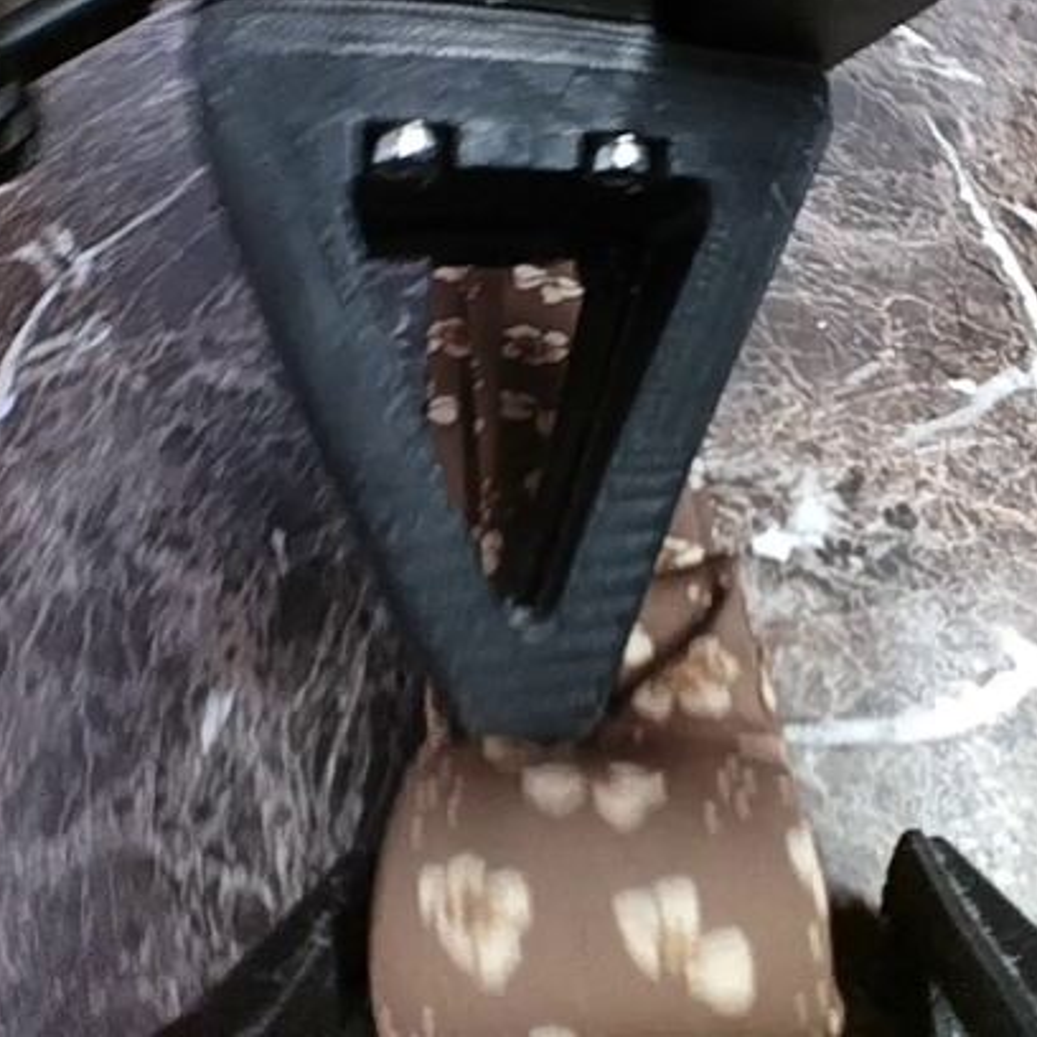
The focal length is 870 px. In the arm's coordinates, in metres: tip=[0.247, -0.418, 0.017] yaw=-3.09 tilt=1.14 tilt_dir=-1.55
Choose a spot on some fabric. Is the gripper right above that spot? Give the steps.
Fabric: pixel (613, 885)
Spot straight below the gripper: (650, 893)
Gap right in the image ~ -0.004 m
Gap up in the image ~ -0.004 m
Image right, in the arm's axes = (cos(yaw), sin(yaw)) = (cos(-3.09), sin(-3.09)) = (-0.999, -0.052)
Image up, in the arm's axes = (-sin(yaw), cos(yaw)) = (0.052, -0.999)
Move = gap right * image right + gap up * image up = -0.004 * (-0.999, -0.052) + (-0.004) * (0.052, -0.999) = (0.004, 0.004) m
Target = tip + move = (0.247, -0.418) + (0.004, 0.004) = (0.251, -0.414) m
Length of the move = sqrt(0.004**2 + 0.004**2) = 0.006 m
Lined up (within 0.02 m)? 0.006 < 0.02, so yes
